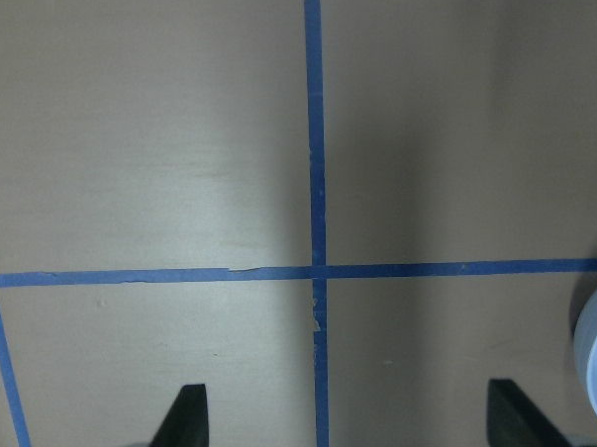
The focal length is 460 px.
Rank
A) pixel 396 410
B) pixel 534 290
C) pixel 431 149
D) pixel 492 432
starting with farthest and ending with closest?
pixel 396 410 → pixel 534 290 → pixel 431 149 → pixel 492 432

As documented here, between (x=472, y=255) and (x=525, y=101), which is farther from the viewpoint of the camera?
(x=472, y=255)

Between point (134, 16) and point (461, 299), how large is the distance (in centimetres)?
28.7

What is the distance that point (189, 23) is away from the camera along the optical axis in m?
0.28

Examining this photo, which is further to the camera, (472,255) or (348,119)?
(472,255)

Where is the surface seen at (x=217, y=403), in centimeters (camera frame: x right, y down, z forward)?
(-6.3, 14.0, 35.6)

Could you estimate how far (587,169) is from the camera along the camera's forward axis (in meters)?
0.30

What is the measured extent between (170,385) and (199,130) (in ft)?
0.64

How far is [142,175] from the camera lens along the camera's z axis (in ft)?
1.02

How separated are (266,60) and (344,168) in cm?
8.4

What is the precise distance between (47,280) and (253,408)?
18.1 centimetres

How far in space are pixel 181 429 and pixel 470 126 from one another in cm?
25.5

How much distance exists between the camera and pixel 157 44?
288 mm

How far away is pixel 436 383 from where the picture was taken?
1.136 feet

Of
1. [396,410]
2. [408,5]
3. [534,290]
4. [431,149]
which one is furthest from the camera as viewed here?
[396,410]

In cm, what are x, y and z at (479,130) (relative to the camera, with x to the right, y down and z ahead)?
(11.7, -6.1, 29.6)

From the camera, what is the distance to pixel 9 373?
35.5 cm

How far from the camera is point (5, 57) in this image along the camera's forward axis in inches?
11.56

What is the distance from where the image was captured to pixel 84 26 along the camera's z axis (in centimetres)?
28.7

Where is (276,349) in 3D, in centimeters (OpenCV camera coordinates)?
(-1.6, 9.4, 34.3)

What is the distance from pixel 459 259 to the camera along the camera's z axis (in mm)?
319

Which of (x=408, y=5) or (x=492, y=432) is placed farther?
(x=408, y=5)

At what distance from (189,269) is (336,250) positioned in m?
0.10
